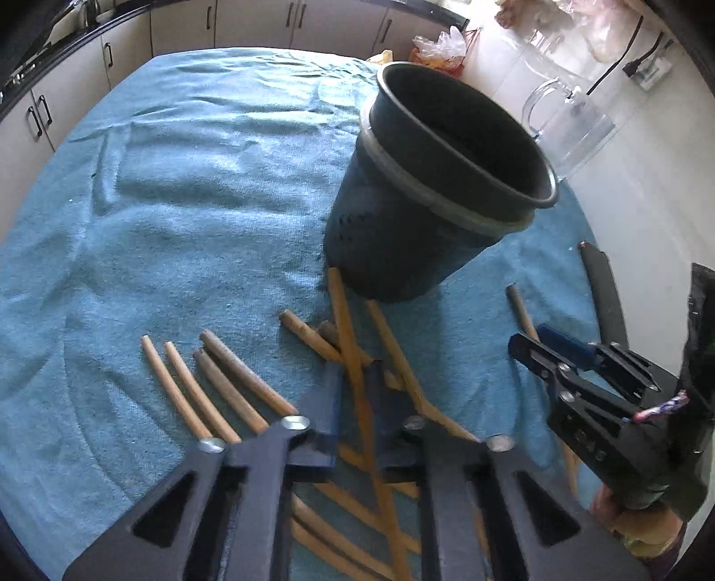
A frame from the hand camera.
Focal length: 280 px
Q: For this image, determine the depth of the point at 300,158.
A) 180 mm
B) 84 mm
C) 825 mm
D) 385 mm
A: A) 180 mm
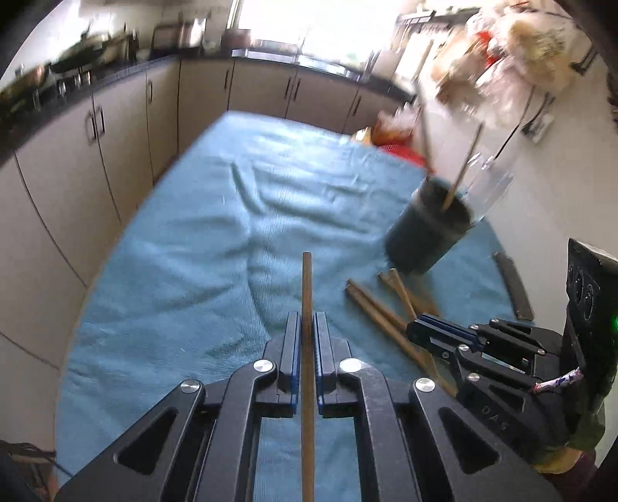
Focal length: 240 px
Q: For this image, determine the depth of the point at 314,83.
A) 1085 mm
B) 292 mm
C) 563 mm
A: A) 1085 mm
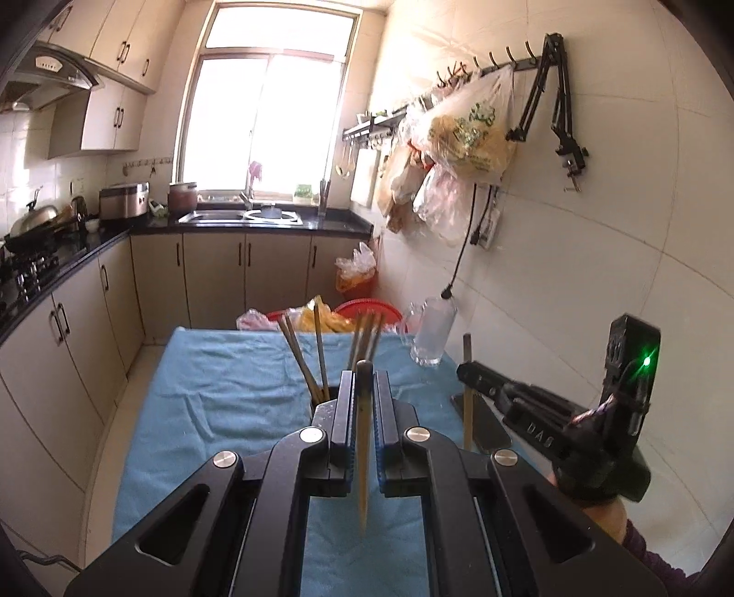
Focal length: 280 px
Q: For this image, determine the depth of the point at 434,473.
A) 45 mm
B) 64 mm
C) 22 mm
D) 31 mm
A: B) 64 mm
